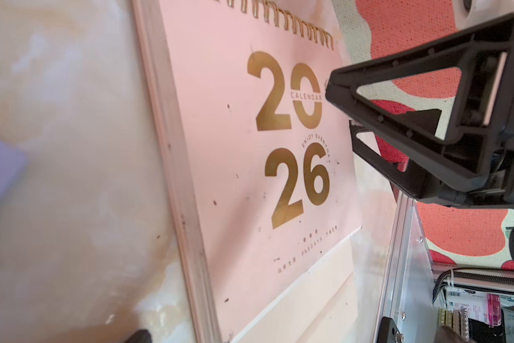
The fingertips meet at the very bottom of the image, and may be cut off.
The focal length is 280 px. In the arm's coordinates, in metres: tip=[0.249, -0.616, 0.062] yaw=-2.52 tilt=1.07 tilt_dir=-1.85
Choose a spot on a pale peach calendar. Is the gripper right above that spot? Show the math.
Pale peach calendar: pixel (256, 141)
Going straight down, the gripper lands at: (228, 322)
Offset right in the picture ≈ 0.013 m
Offset up in the picture ≈ 0.072 m
Picture right, in the arm's axes = (cos(yaw), sin(yaw)) = (cos(-2.52), sin(-2.52)) = (-0.813, -0.582)
Picture up, in the arm's axes = (-sin(yaw), cos(yaw)) = (0.582, -0.813)
Move = offset right × picture right + offset up × picture up = 0.013 × (-0.813, -0.582) + 0.072 × (0.582, -0.813) = (0.031, -0.066) m
Target = tip + move = (0.249, -0.616) + (0.031, -0.066) = (0.280, -0.682) m
Length of the move = √(0.031² + (-0.066)²) = 0.073 m
Lined up (within 0.02 m)? 0.073 ≥ 0.02, so no
